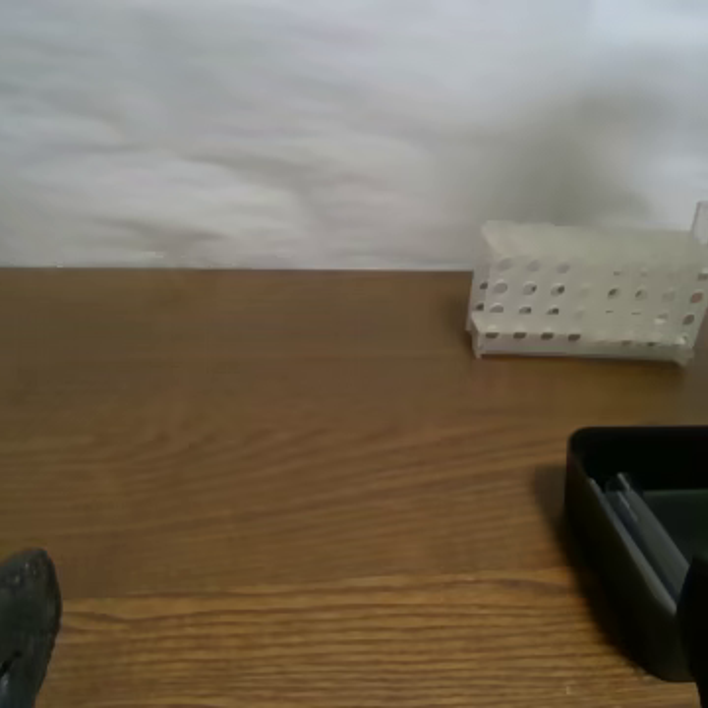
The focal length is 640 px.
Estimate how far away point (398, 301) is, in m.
0.58
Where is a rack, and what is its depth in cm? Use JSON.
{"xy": [590, 292], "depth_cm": 48.4}
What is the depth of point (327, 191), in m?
0.60
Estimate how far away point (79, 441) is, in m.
0.39
